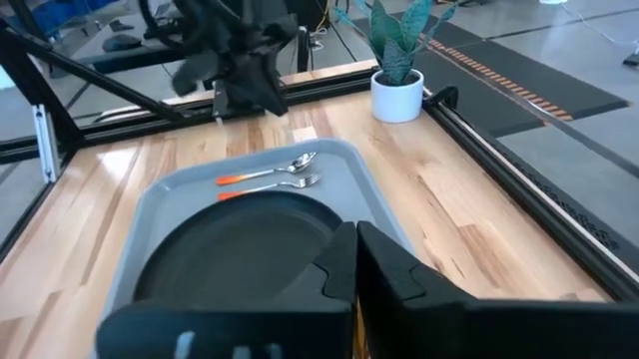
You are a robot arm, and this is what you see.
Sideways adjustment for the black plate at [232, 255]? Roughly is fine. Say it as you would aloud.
left by one hundred twenty-seven millimetres

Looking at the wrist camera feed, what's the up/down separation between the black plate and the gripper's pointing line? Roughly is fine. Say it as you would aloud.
down by one hundred seventy-two millimetres

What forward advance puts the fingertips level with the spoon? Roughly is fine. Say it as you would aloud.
four hundred thirty-five millimetres

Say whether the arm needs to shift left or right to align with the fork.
left

